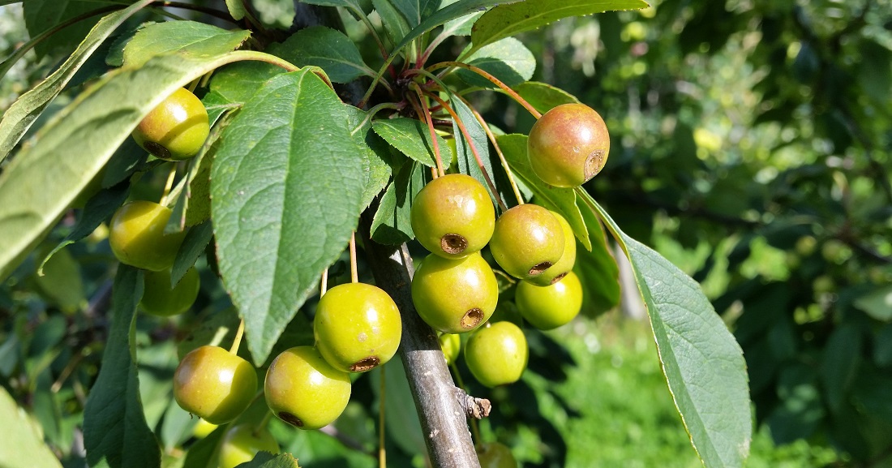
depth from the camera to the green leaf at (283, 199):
20.2 centimetres.
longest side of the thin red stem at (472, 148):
3.7 centimetres.
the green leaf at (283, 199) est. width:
3.1 centimetres.
